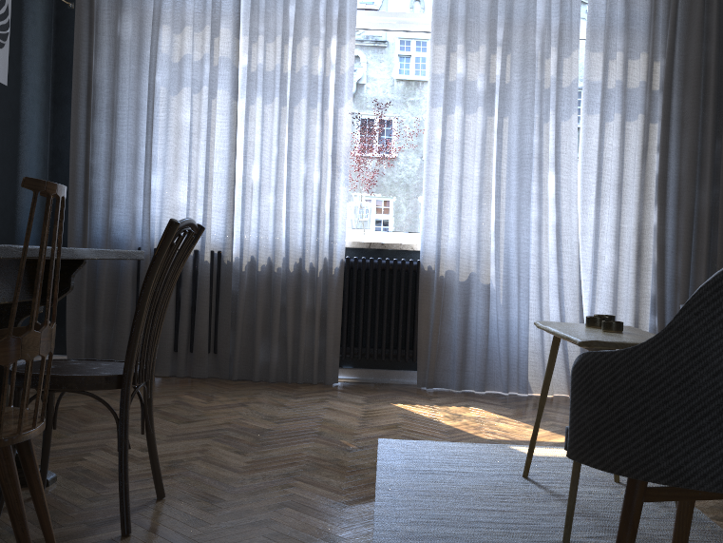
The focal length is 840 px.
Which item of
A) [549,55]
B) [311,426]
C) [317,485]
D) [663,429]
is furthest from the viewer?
[549,55]

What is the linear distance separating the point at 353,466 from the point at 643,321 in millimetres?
2481

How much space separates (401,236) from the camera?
522 cm

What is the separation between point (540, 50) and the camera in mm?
4800

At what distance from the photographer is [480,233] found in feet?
15.8

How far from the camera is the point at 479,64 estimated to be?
190 inches

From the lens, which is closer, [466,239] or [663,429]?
[663,429]

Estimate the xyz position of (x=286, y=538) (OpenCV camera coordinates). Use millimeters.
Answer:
(-193, 689, 2170)

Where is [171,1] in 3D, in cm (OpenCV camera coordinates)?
(-109, -155, 491)

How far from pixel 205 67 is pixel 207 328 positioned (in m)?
1.51

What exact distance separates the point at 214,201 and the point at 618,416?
3712 mm

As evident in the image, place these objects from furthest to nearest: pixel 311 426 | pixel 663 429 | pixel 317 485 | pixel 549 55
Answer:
pixel 549 55
pixel 311 426
pixel 317 485
pixel 663 429

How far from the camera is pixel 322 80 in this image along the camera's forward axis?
4843 mm

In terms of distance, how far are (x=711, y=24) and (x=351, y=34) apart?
2050 millimetres

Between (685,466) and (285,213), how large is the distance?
3.65 metres

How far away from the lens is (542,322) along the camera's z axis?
2795mm

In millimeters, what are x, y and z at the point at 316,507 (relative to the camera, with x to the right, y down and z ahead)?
(-130, 688, 2453)

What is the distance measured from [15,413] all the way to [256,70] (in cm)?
338

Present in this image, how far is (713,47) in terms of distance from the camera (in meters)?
4.74

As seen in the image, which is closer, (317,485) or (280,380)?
(317,485)

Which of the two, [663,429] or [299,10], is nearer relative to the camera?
[663,429]

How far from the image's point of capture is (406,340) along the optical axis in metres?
4.88

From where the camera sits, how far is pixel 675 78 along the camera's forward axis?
15.7ft
